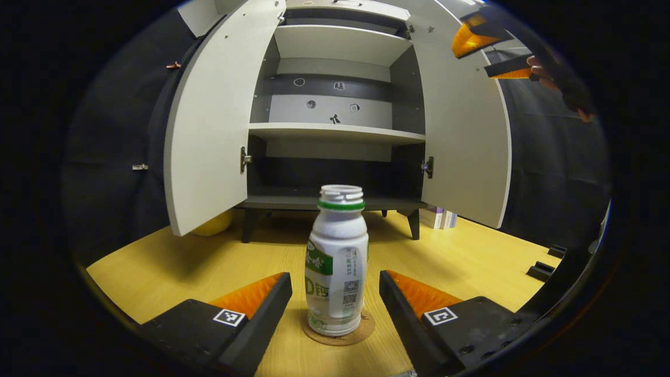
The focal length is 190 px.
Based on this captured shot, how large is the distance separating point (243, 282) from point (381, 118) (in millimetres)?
787

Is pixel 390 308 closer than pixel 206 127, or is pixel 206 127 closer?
pixel 390 308

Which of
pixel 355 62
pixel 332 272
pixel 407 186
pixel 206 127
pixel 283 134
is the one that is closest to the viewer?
pixel 332 272

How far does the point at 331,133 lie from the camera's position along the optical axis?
0.456m

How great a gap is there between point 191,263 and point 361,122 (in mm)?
784

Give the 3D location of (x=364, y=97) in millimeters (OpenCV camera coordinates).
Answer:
(124, -436, 684)

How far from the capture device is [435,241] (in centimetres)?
49.7

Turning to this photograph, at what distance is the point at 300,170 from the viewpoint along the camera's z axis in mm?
665

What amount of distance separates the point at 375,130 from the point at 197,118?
0.381 metres

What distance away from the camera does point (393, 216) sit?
2.472 ft

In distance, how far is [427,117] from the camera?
43.2 centimetres

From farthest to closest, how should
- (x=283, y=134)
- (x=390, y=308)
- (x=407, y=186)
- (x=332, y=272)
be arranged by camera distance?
(x=407, y=186), (x=283, y=134), (x=332, y=272), (x=390, y=308)

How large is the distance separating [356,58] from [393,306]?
0.903 m

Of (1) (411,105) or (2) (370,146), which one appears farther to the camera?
(2) (370,146)

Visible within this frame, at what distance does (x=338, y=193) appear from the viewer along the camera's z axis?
0.150 metres

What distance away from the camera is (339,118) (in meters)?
0.686

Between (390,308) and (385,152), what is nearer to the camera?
(390,308)

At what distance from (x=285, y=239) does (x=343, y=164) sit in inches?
14.53

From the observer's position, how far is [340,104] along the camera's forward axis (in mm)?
678

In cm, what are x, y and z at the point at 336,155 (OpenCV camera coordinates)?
(0.7, -14.0, 67.9)

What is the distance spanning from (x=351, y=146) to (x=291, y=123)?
0.330 metres

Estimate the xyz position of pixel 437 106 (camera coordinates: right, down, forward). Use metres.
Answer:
(0.265, -0.240, 0.379)

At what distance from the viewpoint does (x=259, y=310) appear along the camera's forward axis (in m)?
0.081
